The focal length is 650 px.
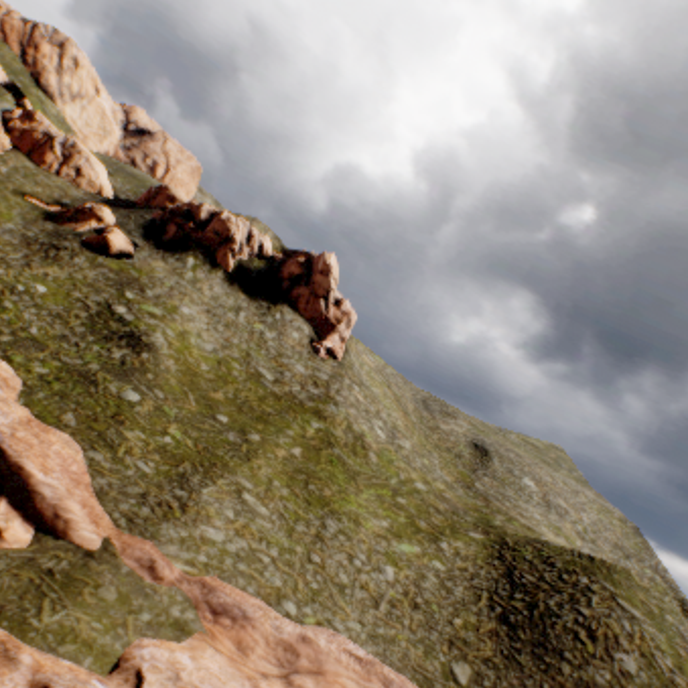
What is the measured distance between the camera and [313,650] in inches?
1103

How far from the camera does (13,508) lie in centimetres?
2884

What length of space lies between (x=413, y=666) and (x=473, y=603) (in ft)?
26.2

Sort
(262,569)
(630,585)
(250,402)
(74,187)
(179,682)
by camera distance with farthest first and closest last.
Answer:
(74,187)
(250,402)
(630,585)
(262,569)
(179,682)

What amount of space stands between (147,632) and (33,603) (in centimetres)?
444

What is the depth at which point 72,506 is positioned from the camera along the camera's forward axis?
96.3 feet

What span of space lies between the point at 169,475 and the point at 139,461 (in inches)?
75.8

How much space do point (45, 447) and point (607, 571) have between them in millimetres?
37372

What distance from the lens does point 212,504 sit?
35838 mm

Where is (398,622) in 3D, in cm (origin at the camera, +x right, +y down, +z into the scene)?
(311, 1575, 3460)

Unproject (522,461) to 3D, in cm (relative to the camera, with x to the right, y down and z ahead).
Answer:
(2197, 1478, 7796)

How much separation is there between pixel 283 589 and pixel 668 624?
27259 mm

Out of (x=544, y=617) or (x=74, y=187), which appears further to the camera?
(x=74, y=187)

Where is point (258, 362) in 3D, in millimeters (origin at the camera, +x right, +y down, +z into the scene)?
(-7524, 2008, 58277)

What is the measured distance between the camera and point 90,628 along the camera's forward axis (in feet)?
78.5

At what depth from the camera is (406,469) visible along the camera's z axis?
54.6 metres

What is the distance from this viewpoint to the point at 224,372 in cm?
5347

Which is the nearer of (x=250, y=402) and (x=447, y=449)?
(x=250, y=402)

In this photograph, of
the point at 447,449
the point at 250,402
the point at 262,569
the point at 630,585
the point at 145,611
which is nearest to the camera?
the point at 145,611

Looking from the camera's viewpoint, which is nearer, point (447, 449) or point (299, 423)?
point (299, 423)

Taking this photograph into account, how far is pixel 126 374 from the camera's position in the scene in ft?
149

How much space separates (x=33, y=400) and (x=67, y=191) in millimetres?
43074

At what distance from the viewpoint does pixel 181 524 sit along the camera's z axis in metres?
33.0
